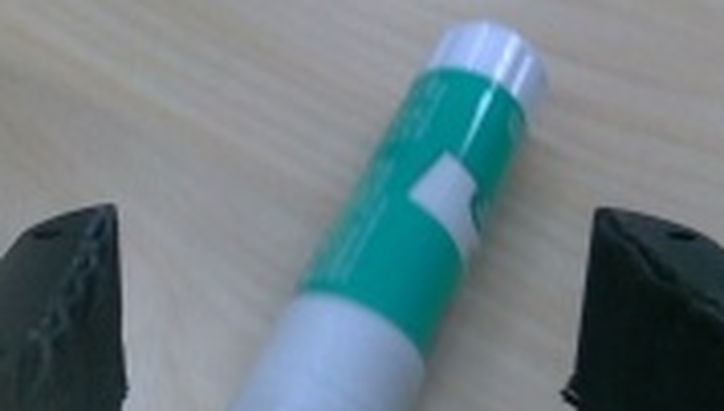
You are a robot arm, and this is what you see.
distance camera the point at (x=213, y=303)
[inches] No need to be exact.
around 7 in
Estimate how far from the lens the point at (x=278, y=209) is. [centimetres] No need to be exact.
around 18 cm
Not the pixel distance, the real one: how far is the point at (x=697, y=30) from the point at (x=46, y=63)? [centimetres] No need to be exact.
around 16 cm
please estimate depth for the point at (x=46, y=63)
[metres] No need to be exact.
around 0.21 m
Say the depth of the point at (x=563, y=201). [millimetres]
around 186 mm
